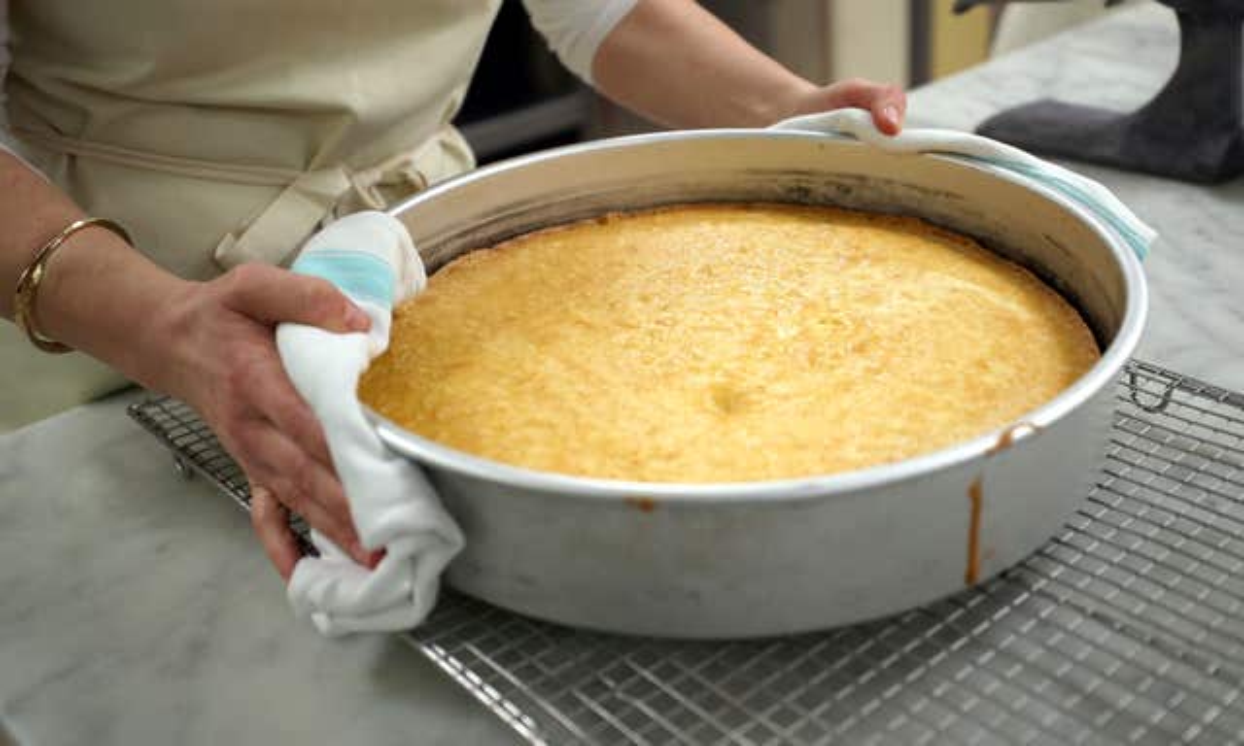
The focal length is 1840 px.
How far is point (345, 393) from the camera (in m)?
0.753
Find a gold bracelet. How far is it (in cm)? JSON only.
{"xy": [37, 274], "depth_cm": 89.0}
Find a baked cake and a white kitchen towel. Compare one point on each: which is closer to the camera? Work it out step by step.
Baked cake: pixel (727, 344), depth: about 89.4 cm
White kitchen towel: pixel (358, 445), depth: about 73.8 cm
Compare the depths: 73.8 < 89.4
Closer to the camera: white kitchen towel
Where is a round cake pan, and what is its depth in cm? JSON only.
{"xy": [807, 515], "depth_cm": 69.7}
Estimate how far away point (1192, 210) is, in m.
1.208
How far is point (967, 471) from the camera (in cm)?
70.7
